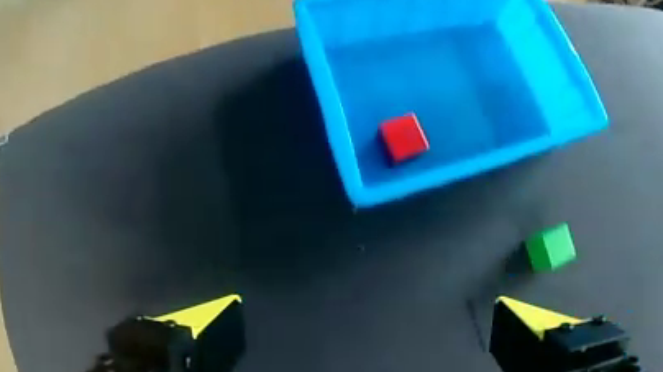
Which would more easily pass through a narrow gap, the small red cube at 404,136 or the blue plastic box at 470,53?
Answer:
The small red cube
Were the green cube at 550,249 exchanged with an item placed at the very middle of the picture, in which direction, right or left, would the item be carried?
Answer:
Right
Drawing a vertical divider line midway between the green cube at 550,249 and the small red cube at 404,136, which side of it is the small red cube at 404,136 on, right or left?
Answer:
Left
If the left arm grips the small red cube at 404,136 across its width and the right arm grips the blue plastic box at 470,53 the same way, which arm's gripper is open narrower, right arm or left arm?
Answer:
Left arm
